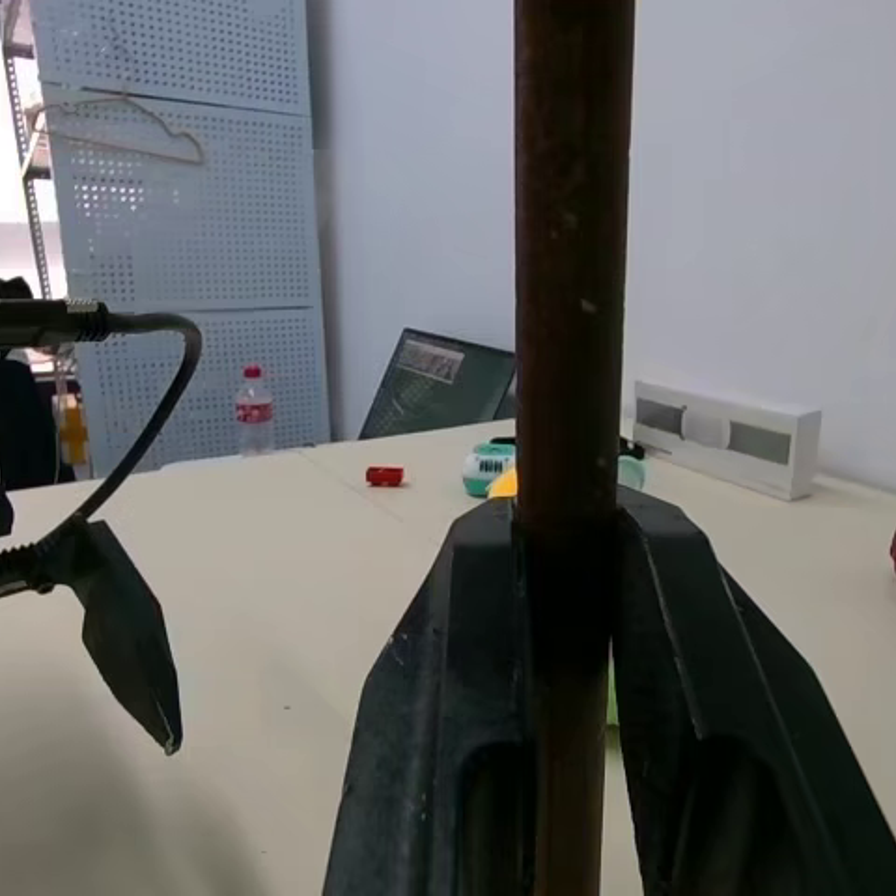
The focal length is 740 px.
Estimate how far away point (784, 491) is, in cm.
64.9
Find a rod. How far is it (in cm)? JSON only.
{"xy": [574, 45], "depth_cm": 6.9}
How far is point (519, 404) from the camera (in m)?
0.083
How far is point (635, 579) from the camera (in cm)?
7.6
